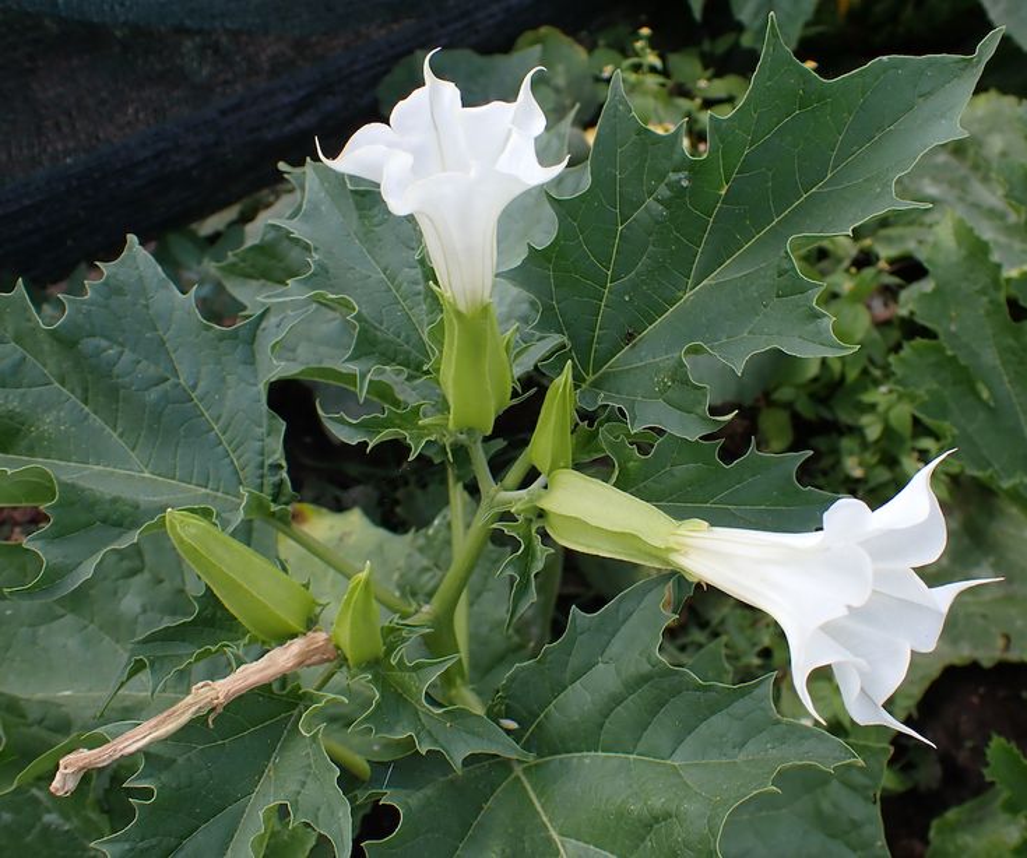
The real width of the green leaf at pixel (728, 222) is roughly seven centimetres.
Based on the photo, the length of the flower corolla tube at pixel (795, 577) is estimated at seven centimetres.
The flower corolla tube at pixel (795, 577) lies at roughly twenty-nine centimetres from the camera.
